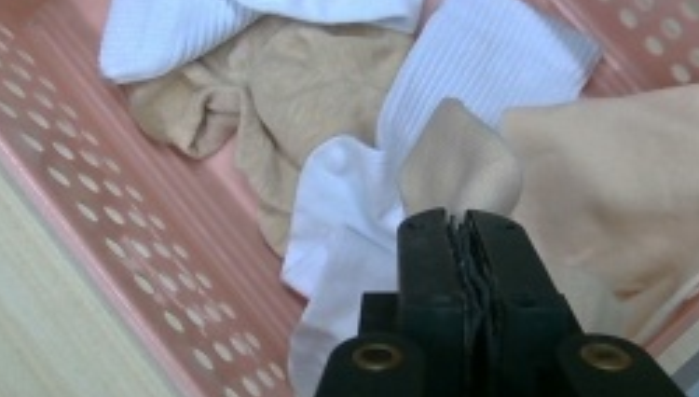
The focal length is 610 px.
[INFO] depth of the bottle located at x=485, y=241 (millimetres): not in view
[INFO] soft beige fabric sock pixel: x=633, y=205
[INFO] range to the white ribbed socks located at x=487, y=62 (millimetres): 245
